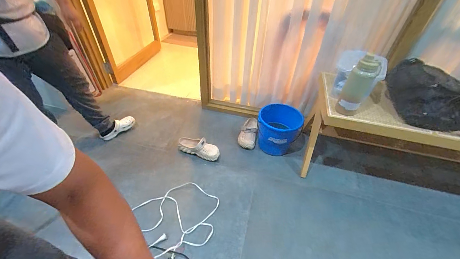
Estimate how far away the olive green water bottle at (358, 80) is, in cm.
84.3
